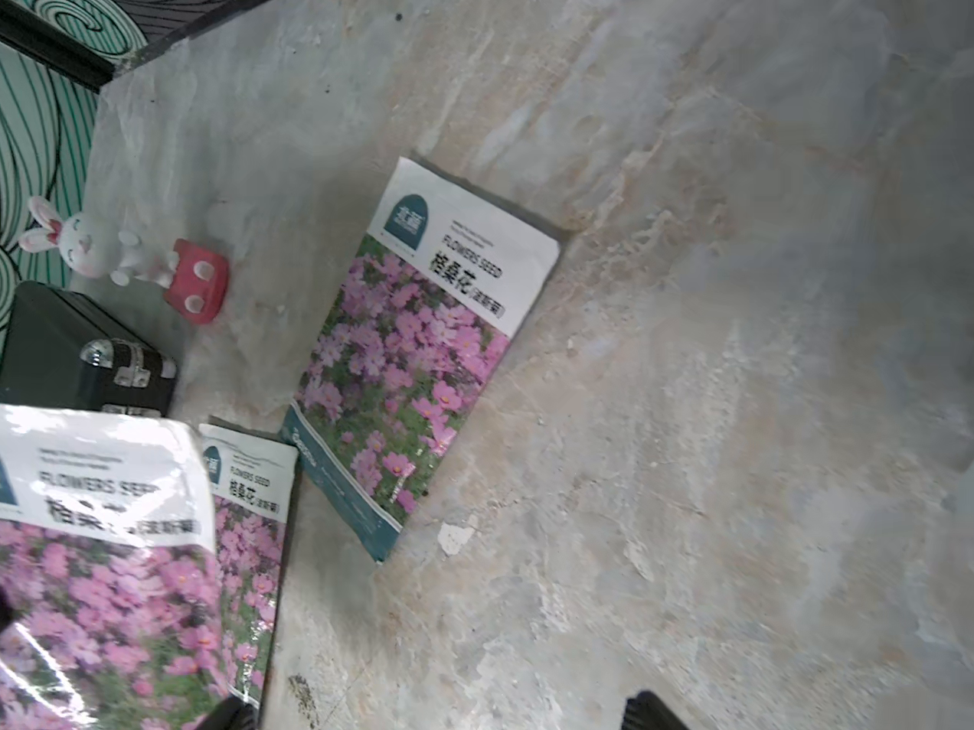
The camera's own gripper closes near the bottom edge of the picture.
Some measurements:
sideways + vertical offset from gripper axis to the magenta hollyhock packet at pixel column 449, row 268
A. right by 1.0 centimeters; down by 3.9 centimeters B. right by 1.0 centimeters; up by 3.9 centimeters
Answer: B
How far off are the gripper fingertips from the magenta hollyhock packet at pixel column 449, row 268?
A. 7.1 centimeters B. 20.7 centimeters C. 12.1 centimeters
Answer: B
